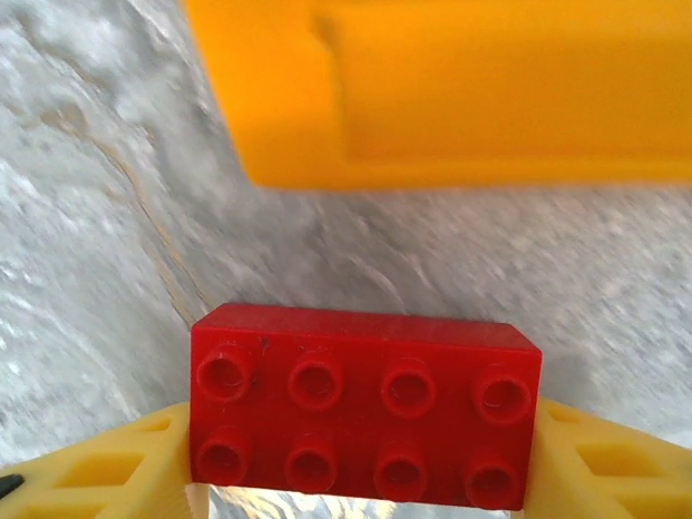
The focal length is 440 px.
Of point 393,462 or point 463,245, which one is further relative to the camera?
point 463,245

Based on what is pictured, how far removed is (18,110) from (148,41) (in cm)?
3.3

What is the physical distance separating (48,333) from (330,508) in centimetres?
7.9

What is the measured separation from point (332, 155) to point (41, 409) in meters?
0.098

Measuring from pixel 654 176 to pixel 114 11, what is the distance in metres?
0.107

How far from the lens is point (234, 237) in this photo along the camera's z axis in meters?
0.097

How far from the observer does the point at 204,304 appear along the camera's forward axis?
0.327ft

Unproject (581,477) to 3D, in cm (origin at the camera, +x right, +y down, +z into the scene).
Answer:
(3.3, 3.1, 6.0)

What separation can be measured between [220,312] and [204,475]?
0.100 ft

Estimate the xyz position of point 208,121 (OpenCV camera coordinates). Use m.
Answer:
(-0.030, -0.030, 0.095)

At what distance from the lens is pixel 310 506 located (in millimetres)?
104

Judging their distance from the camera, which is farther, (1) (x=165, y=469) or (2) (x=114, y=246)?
(2) (x=114, y=246)

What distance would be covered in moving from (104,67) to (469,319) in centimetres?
9.7

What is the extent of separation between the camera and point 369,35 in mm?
48

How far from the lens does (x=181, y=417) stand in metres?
0.084

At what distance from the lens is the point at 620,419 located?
98 millimetres

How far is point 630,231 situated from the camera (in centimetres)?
9.3

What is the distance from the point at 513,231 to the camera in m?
0.094

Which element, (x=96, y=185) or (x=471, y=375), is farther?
(x=96, y=185)

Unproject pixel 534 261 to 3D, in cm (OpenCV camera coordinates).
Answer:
(4.1, 0.0, 9.5)

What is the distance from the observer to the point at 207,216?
0.319ft
